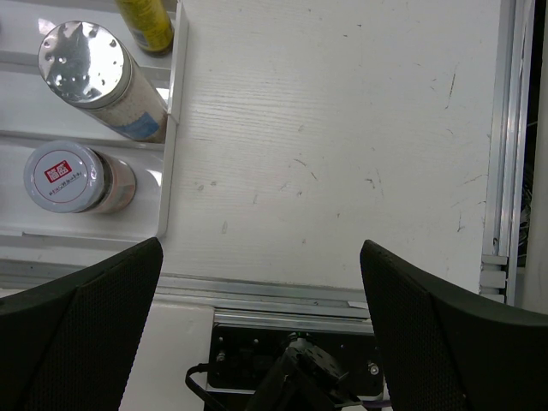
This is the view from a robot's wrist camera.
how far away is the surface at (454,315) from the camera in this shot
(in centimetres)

7.2 cm

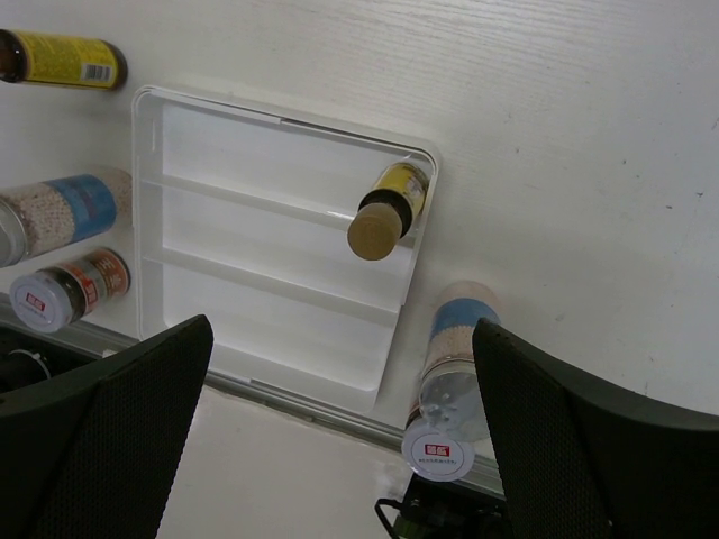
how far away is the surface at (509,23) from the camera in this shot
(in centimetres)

32.8 cm

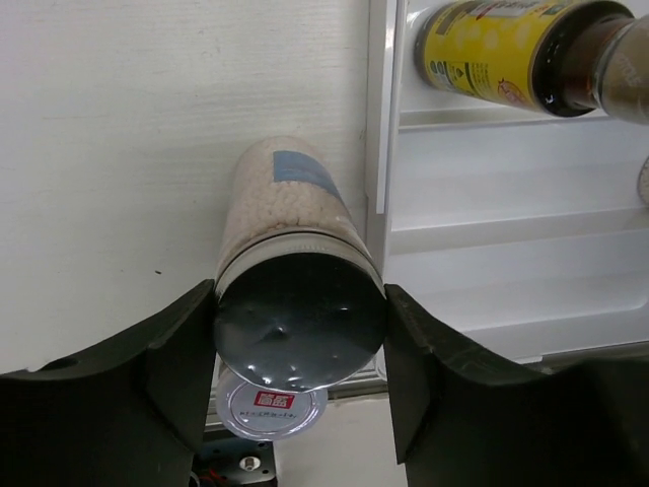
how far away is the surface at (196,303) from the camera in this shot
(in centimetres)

11.6 cm

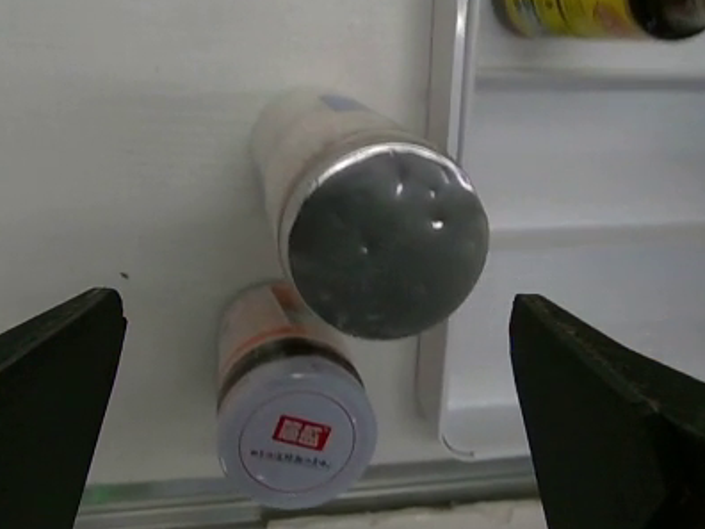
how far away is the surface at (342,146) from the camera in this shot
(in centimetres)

19.0 cm

